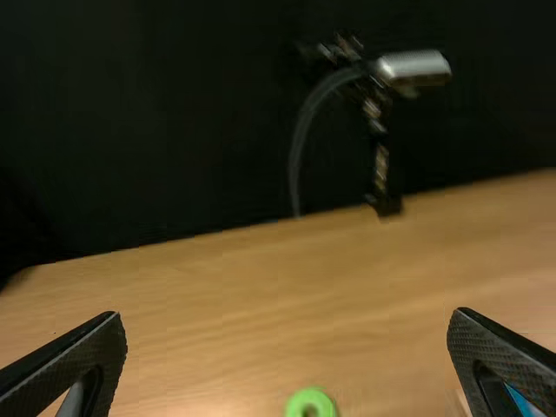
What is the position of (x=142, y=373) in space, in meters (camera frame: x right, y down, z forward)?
(-0.169, 0.203, 0.409)

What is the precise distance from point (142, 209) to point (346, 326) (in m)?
0.493

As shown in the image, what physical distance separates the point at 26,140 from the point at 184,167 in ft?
0.917

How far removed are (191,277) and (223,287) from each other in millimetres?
62

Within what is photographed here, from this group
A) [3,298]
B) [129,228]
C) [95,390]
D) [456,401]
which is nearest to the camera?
[95,390]

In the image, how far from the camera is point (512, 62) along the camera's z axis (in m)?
0.652

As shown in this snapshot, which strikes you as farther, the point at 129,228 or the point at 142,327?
the point at 129,228

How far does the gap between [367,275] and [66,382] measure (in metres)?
0.471

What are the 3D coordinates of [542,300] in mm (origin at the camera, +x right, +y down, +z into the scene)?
(332, 119, 427)

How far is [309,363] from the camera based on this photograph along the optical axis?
15.57 inches

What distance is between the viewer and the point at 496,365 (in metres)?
0.064

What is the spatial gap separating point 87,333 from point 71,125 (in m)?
0.653

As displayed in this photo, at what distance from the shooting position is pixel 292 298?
1.570 feet

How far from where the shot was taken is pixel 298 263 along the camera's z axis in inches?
21.01

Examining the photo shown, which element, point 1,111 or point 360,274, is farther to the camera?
point 1,111

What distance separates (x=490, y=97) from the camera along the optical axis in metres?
0.684

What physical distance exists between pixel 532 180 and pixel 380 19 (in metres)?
0.419

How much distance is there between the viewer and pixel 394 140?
0.711m

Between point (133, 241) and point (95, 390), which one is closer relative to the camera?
point (95, 390)

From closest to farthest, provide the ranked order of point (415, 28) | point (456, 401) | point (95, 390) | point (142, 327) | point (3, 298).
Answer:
point (95, 390), point (456, 401), point (142, 327), point (3, 298), point (415, 28)

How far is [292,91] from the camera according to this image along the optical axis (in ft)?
2.064

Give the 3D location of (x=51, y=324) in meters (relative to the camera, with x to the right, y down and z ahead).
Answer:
(-0.334, 0.172, 0.489)

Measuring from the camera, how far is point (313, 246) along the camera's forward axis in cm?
56.5
